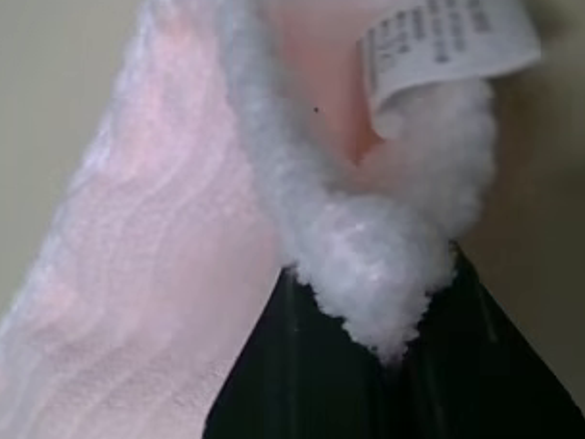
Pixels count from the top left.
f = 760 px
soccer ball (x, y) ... not visible
point (526, 391) or point (176, 68) in front ... point (526, 391)
little care label position in the image ... (443, 43)
